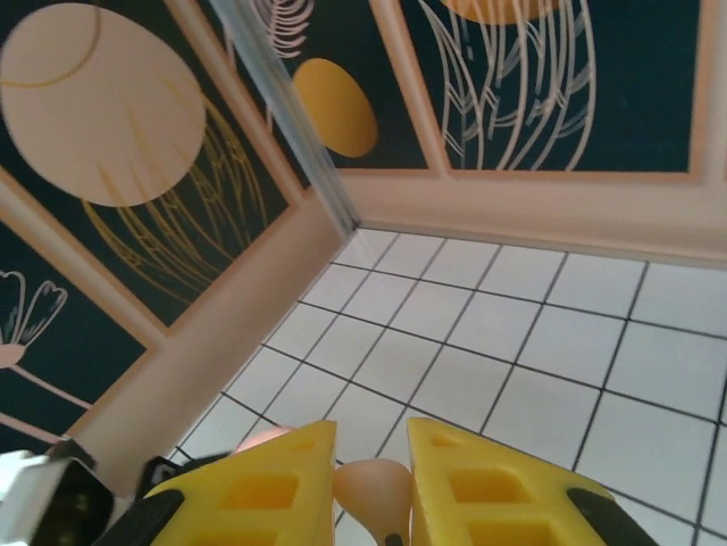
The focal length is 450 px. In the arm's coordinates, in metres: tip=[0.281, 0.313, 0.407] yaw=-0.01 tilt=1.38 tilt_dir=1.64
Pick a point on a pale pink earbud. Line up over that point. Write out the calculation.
Pale pink earbud: pixel (372, 491)
Where the gripper would land: (380, 453)
Gap right in the image ≈ -0.002 m
Gap up in the image ≈ -0.008 m
Image right, in the arm's axes = (cos(yaw), sin(yaw)) = (cos(-0.01), sin(-0.01)) = (1.000, -0.010)
Image up, in the arm's axes = (-sin(yaw), cos(yaw)) = (0.010, 1.000)
Move = gap right · image right + gap up · image up = -0.002 · (1.000, -0.010) + (-0.008) · (0.010, 1.000) = (-0.002, -0.008) m
New position = tip + move = (0.281, 0.313) + (-0.002, -0.008) = (0.279, 0.305) m
Length of the move = √((-0.002)² + (-0.008)²) = 0.008 m
Already lined up (within 0.02 m)? 0.008 < 0.02, so yes
